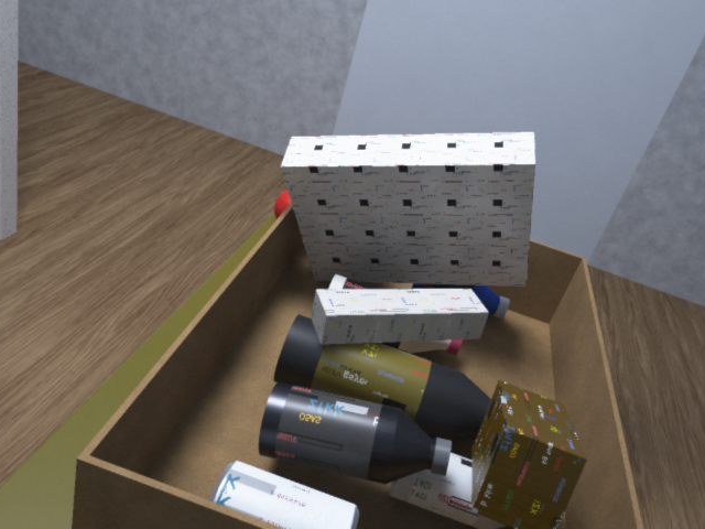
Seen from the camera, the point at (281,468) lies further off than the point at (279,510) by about 126 millimetres.
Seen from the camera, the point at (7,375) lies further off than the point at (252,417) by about 995 millimetres.
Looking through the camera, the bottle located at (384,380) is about 656 millimetres away.
